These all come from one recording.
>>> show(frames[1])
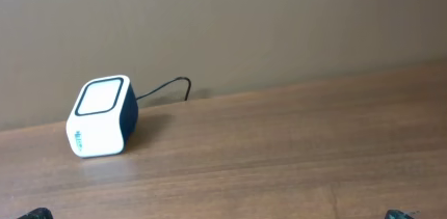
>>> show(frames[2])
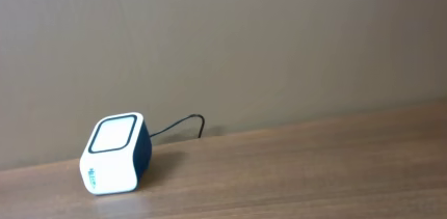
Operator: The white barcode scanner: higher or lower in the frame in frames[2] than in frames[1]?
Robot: Lower
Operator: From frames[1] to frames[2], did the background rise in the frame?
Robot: No
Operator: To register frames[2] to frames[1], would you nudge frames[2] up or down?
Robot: Up
